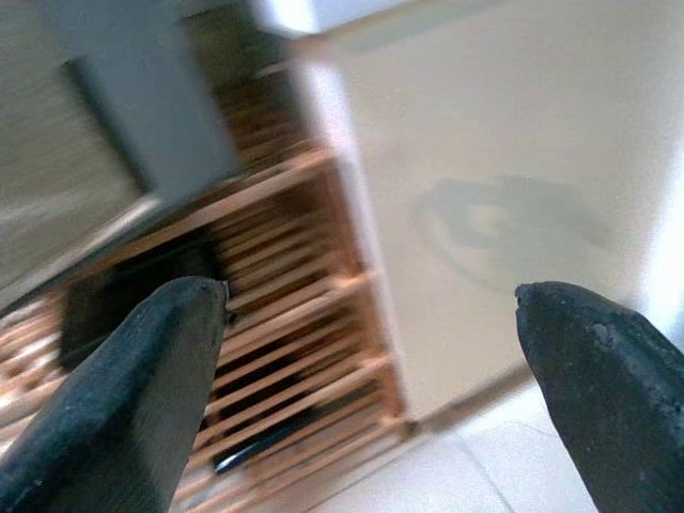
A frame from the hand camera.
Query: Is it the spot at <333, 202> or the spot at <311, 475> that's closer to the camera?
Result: the spot at <333, 202>
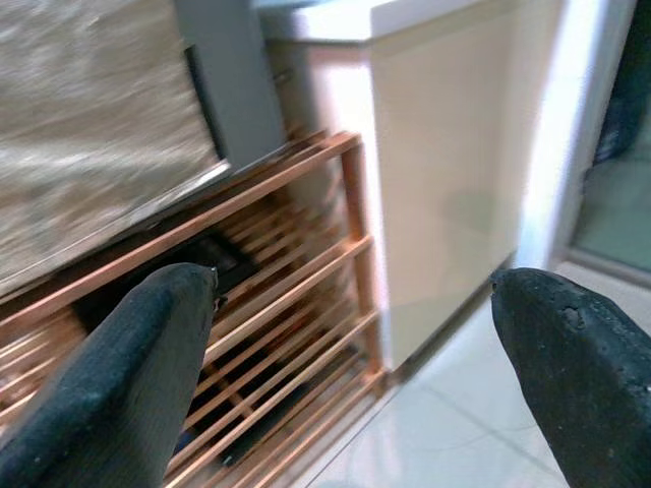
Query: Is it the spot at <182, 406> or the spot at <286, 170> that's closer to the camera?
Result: the spot at <182, 406>
